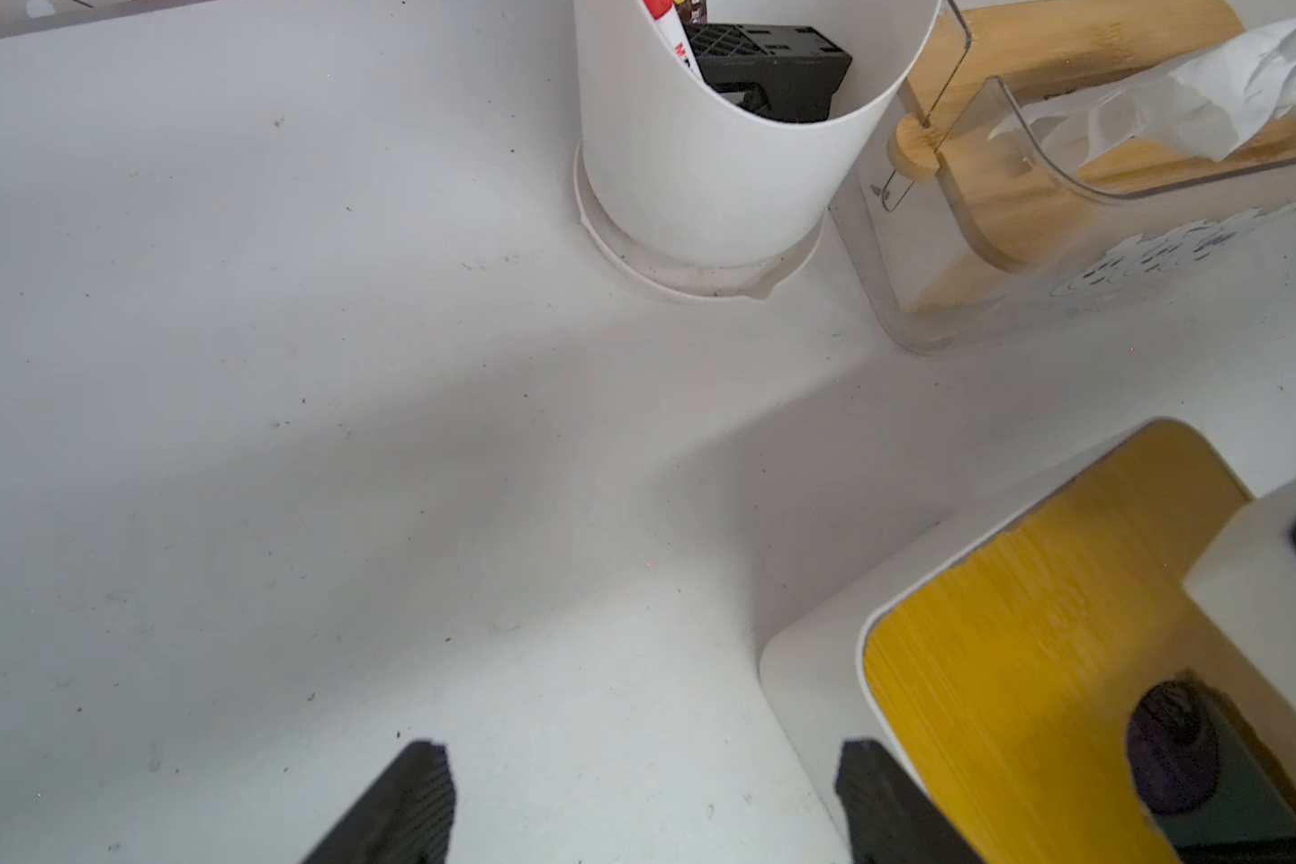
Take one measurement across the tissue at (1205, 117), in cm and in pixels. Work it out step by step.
Actual size ≈ 3.0 cm
Edge pixels: (1185, 56), (1220, 160)
Size in the image = sqrt((1220 - 1185)^2 + (160 - 56)^2) = 110 px
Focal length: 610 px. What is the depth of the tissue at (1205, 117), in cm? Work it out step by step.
Distance from the camera = focal length * actual size / size in the image = 610 * 3.0 / 110 = 16.6 cm
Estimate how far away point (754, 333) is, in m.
0.278
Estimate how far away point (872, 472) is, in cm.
26.1
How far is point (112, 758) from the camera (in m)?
0.196
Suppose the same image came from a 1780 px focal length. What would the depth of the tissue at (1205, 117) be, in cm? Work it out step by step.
Distance from the camera = focal length * actual size / size in the image = 1780 * 3.0 / 110 = 48.5 cm
